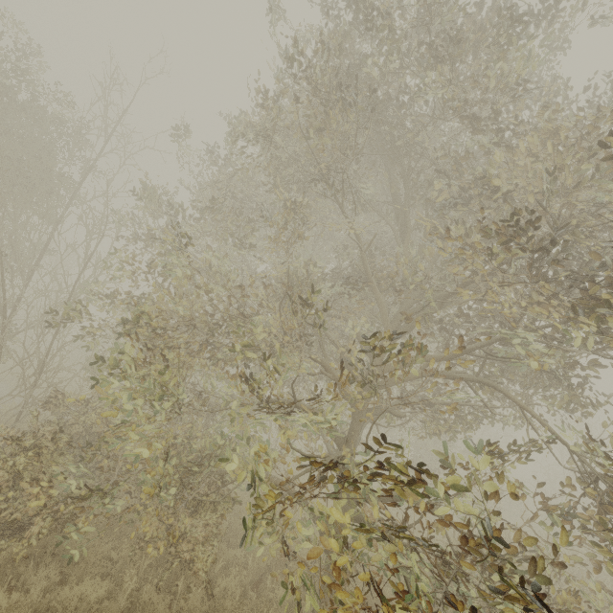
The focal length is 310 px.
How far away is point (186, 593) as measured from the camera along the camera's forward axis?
5.91 m

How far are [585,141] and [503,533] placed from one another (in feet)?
49.0

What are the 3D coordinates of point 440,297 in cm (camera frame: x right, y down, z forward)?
(328, -22, 752)

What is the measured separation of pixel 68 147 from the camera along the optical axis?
36.4 ft

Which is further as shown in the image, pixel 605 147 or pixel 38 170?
pixel 38 170

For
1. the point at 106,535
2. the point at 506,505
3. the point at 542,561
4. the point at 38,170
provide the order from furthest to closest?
1. the point at 506,505
2. the point at 38,170
3. the point at 106,535
4. the point at 542,561

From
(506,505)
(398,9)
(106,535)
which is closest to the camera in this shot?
(398,9)

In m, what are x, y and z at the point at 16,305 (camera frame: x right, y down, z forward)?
(-8.59, -0.04, 9.09)

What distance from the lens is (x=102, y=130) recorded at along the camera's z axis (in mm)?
12203

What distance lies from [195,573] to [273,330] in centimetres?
511

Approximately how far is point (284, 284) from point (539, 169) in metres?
5.00

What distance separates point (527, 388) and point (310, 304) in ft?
17.7

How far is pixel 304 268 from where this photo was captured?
28.6 feet

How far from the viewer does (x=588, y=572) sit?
12.6 ft

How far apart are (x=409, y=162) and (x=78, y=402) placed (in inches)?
435

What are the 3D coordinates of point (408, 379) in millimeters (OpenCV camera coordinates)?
(2287, 1643, 6871)

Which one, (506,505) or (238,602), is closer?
(238,602)

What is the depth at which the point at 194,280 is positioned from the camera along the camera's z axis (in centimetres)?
781

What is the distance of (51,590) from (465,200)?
426 inches

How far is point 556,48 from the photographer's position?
7324 mm

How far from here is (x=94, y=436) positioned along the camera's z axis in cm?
926

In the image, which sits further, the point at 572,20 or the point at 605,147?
the point at 572,20

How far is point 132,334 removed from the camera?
25.6ft
